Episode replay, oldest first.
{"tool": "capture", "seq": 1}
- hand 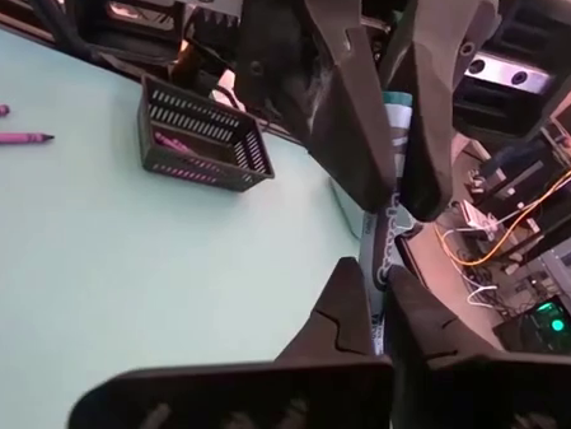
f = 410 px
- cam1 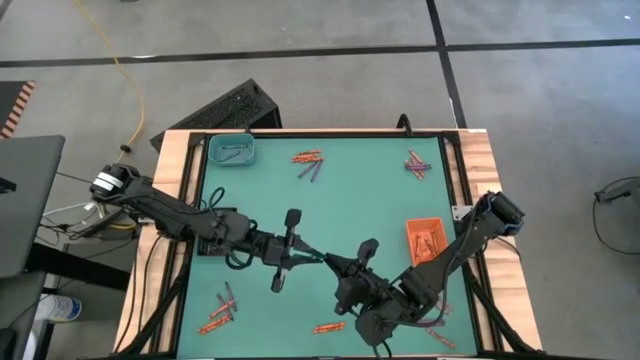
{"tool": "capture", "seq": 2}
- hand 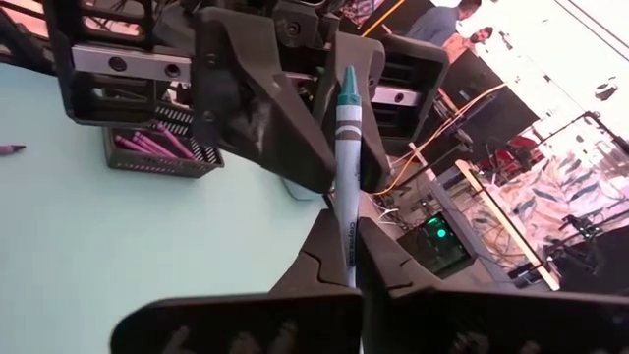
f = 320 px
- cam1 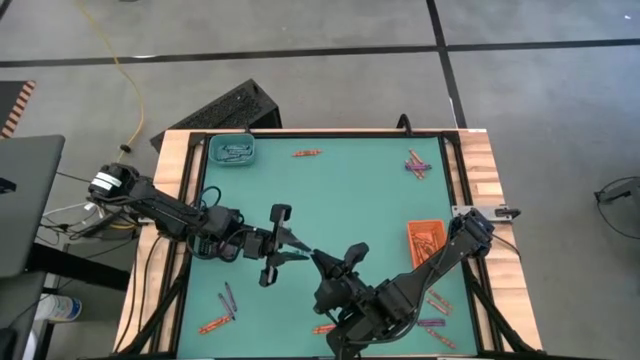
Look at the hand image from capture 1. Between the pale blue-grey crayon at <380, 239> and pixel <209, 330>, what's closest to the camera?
pale blue-grey crayon at <380, 239>
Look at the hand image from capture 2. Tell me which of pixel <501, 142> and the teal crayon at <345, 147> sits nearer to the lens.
teal crayon at <345, 147>
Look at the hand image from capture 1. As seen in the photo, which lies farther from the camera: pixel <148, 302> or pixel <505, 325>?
pixel <505, 325>
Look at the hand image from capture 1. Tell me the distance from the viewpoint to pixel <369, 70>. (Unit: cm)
11.4
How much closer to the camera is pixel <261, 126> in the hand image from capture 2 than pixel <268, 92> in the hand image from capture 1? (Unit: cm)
2.5
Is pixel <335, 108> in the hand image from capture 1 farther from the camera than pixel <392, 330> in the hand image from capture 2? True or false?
True
